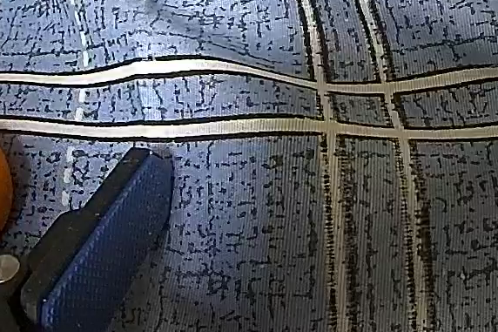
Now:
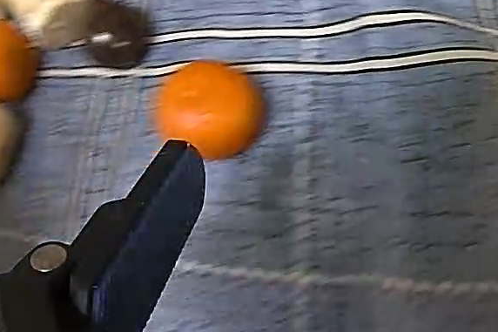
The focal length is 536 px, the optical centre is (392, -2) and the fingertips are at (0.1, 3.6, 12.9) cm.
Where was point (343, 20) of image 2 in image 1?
[113, 64]
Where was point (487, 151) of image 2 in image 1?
[298, 274]
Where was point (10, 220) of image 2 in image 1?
out of view
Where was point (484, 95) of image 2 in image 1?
[295, 189]
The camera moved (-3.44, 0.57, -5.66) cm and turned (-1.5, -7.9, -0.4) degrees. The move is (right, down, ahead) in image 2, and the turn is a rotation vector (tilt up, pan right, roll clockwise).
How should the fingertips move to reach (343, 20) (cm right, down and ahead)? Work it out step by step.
Same point in image 1: (113, 64)
Lens distortion: too large to triangulate
Depth ~ 18.9 cm
Right of the camera = (x - centre x) * depth / focal length = (343 - 392) * 18.9 / 536 = -1.7 cm
Down from the camera = (y - centre y) * depth / focal length = (20 - (-2)) * 18.9 / 536 = 0.8 cm
Offset = (right, down, depth) - fingertips = (-1.7, 0.8, 18.9) - (0.1, 3.6, 12.9) = (-1.8, -2.8, 6.0) cm
Between the fingers? no
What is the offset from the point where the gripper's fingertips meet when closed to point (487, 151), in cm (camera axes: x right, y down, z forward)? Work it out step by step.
Same point in image 1: (298, 274)
Lens distortion: too large to triangulate
Depth ~ 15.6 cm
Right of the camera ~ 2.9 cm
Down from the camera ~ 4.6 cm
Offset = (right, down, depth) - fingertips = (2.9, 4.6, 15.6) - (0.1, 3.6, 12.9) = (2.8, 1.0, 2.7) cm
Between the fingers? no
